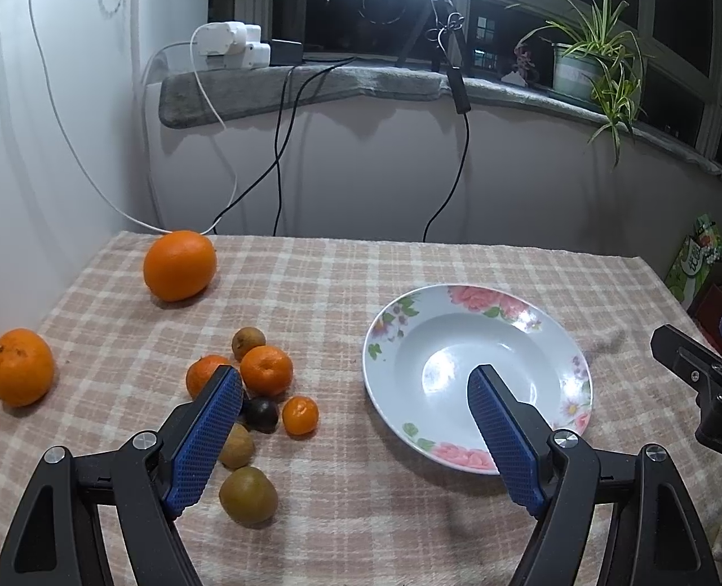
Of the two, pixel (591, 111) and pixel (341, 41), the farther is pixel (341, 41).
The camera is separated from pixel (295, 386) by 0.25 m.
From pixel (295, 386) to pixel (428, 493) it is 0.12 m.
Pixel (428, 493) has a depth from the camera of 0.19 m.
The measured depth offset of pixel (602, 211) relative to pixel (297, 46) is 0.13 m.
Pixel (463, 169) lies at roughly 0.51 m from the camera.
